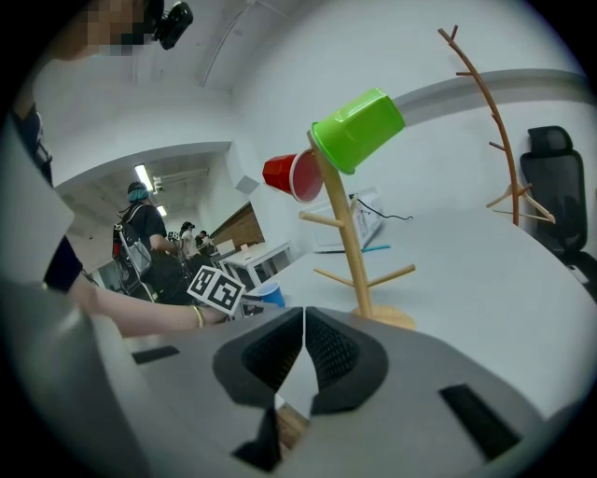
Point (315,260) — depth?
69.4 centimeters
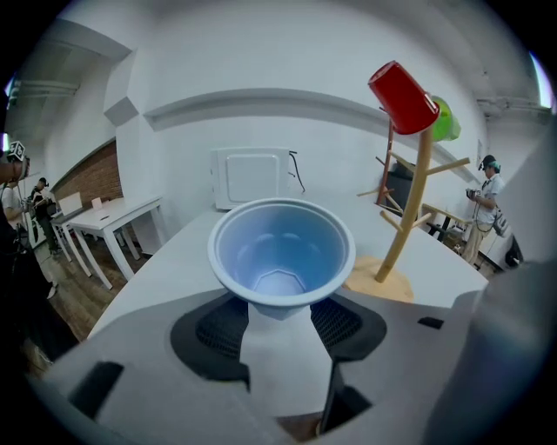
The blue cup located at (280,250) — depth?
10.3 centimeters
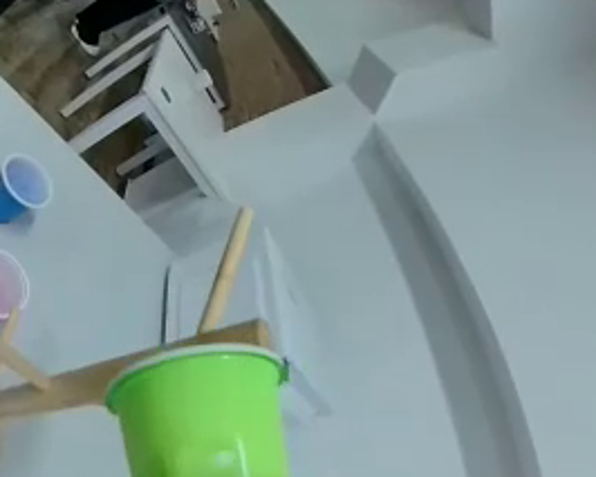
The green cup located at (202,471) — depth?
8.7 centimeters
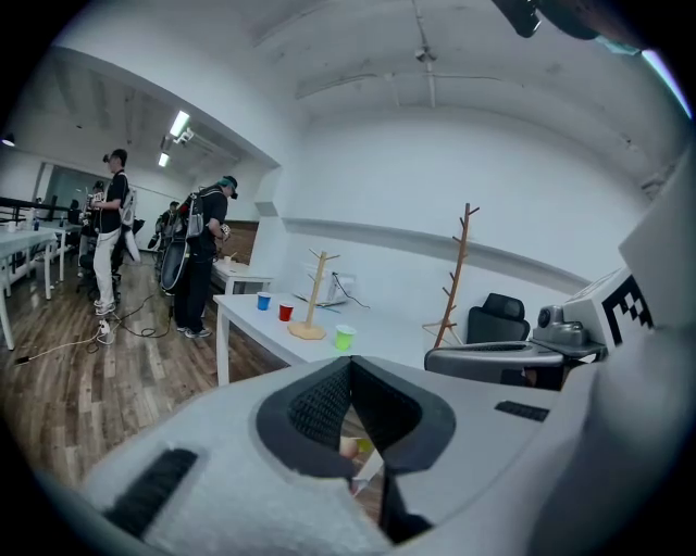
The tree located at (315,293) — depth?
64.3 centimeters
